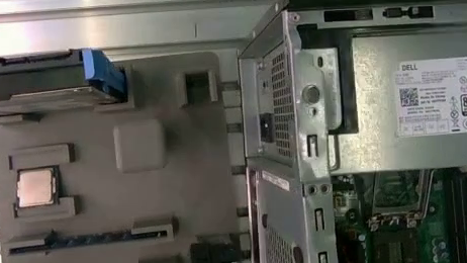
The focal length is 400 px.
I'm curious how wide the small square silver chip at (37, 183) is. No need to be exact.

Close to 0.03 meters.

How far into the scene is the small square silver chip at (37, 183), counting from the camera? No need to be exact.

I'd say 0.36 meters.

